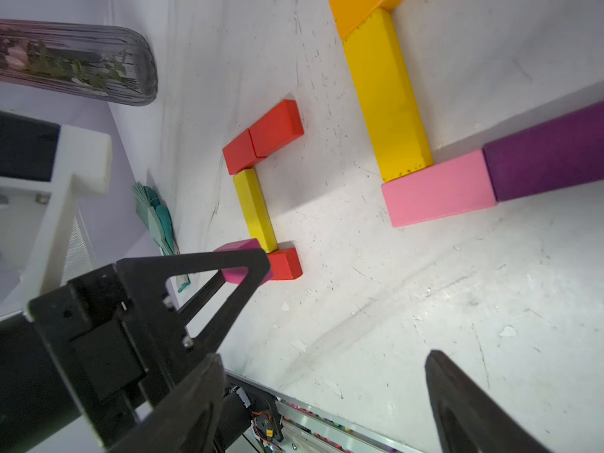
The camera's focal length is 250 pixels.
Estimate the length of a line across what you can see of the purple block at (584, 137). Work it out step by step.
Physical size: about 2.8 cm
Endpoints: (578, 110), (595, 180)
Size in pixels = sqrt((595 - 578)^2 + (180 - 110)^2) = 72 px
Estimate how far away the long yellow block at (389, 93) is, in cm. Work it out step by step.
Physical size: about 3.1 cm
Endpoints: (360, 102), (411, 87)
Size in pixels = sqrt((411 - 360)^2 + (102 - 87)^2) = 53 px
Distance from the camera = focal length * physical size / size in pixels = 250 * 3.1 / 53 = 14.6 cm
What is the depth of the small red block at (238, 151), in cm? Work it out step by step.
Physical size: about 3.2 cm
Endpoints: (233, 140), (246, 168)
Size in pixels = sqrt((246 - 233)^2 + (168 - 140)^2) = 31 px
Distance from the camera = focal length * physical size / size in pixels = 250 * 3.2 / 31 = 25.8 cm
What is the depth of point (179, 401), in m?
0.071
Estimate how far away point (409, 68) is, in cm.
15.5
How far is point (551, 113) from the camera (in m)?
0.119
